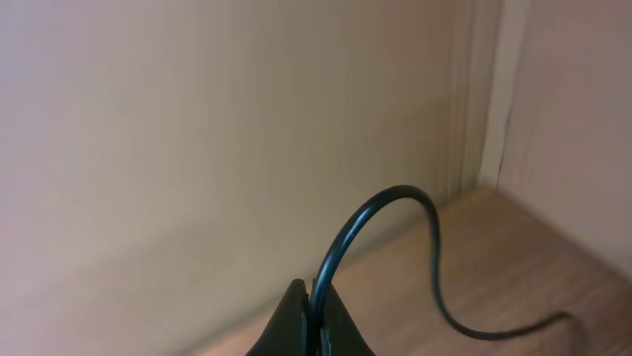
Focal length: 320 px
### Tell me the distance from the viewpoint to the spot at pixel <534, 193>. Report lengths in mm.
419 millimeters.

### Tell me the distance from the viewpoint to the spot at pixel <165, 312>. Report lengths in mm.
379 millimeters.

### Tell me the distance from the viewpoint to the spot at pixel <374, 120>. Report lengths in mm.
347 millimeters.

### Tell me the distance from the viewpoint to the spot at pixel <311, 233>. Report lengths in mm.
410 millimeters.

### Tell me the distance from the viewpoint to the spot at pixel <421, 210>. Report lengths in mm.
477 millimeters.

